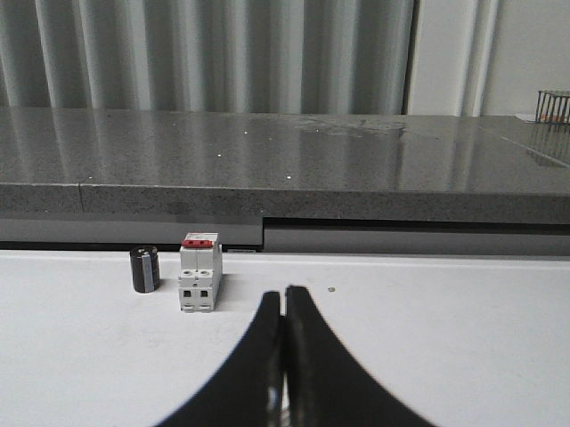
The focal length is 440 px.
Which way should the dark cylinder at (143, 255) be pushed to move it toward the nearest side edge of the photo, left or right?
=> left
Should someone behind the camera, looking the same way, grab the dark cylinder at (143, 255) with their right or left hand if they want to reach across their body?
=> right
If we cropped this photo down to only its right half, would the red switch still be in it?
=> no
